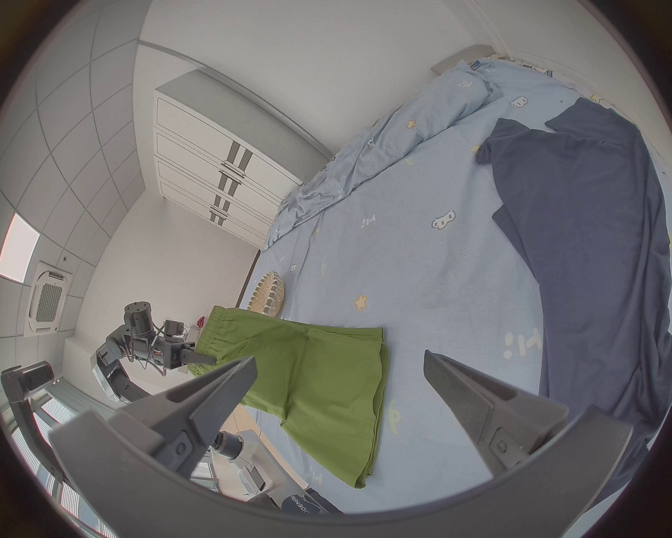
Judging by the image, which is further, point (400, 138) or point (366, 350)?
point (400, 138)

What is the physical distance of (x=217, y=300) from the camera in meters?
3.13

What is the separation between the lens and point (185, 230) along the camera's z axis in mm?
2902

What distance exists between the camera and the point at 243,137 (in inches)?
42.83

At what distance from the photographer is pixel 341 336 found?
368 millimetres

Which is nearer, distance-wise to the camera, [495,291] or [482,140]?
[495,291]

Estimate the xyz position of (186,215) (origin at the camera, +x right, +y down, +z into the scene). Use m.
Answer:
(-2.970, -1.064, 2.916)

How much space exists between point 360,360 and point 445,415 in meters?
0.17

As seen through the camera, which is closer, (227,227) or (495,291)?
(495,291)

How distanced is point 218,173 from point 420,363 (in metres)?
1.98

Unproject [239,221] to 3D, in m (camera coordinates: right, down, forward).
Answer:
(-1.201, -0.601, 2.091)

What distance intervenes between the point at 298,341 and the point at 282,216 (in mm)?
909

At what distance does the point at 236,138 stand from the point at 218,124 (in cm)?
17.9

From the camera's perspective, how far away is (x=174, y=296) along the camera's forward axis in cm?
264.0

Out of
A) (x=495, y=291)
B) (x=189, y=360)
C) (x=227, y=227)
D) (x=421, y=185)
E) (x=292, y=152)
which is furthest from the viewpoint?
(x=227, y=227)

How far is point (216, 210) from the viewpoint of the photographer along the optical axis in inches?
77.06

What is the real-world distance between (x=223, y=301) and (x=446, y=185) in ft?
12.58

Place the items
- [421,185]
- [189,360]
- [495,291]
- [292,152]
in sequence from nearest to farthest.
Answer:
[495,291], [189,360], [421,185], [292,152]

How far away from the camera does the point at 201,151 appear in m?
1.18

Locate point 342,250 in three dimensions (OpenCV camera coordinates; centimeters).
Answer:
(2.2, -5.7, 54.3)

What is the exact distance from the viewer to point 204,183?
1.55 meters

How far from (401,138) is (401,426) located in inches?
28.33

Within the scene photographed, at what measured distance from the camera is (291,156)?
4.437 feet
